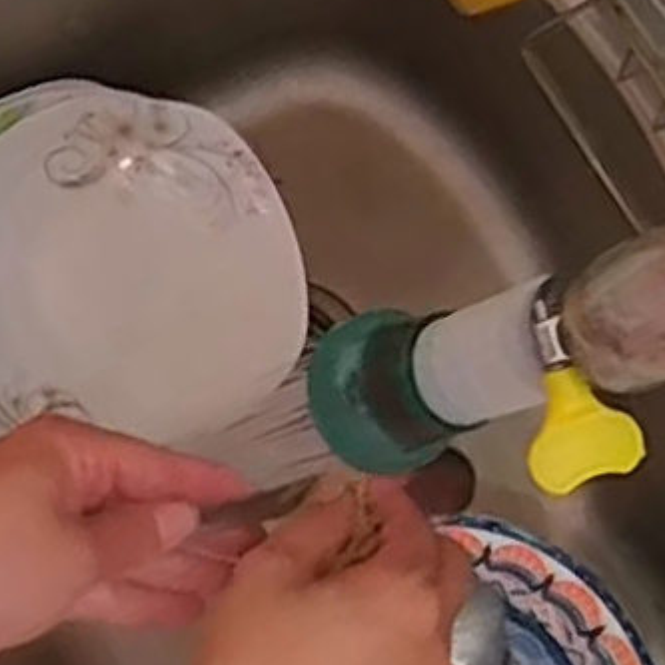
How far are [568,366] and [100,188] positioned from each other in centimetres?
43.6

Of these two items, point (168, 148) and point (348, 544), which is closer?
point (348, 544)

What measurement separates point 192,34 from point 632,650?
396 mm

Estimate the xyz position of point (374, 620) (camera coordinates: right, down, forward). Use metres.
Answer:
(0.013, 0.088, 0.367)

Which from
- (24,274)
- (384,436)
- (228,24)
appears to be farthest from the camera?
(228,24)

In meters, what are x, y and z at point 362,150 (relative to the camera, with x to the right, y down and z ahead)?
(0.018, -0.112, 0.719)

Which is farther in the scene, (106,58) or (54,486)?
(106,58)

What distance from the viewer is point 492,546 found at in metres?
0.60

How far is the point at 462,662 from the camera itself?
618 mm

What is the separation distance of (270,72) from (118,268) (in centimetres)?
17.3

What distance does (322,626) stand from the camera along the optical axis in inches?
14.31

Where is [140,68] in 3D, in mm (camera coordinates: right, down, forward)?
(-108, -148, 656)

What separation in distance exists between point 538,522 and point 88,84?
0.35 meters

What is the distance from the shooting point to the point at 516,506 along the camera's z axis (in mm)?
676

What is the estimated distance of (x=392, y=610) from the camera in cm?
37.0

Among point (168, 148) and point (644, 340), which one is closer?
point (644, 340)

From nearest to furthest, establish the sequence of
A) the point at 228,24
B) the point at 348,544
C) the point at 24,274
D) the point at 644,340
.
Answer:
the point at 644,340
the point at 348,544
the point at 24,274
the point at 228,24

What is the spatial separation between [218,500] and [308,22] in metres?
0.37

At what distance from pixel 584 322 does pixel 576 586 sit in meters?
0.39

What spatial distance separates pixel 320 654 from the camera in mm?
360

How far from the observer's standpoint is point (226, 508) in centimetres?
42.5

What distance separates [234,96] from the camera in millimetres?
716

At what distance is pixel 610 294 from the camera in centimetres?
23.3
